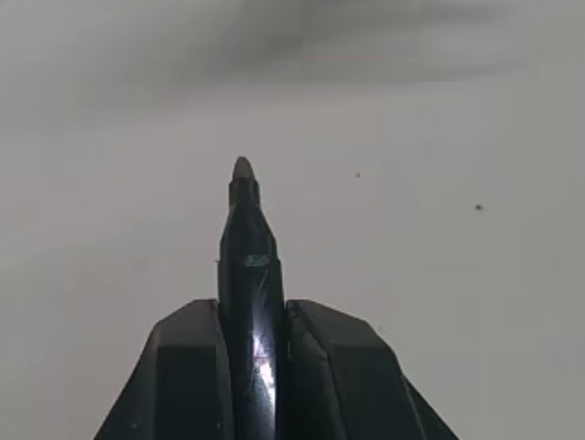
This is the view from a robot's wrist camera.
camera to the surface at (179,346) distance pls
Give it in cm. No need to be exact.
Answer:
8
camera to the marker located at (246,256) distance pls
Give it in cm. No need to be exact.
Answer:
9
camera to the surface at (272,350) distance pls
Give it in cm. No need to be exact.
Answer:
8
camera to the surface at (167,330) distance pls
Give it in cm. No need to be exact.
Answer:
8
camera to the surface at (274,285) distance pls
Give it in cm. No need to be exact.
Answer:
9
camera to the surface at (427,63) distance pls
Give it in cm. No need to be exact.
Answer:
28
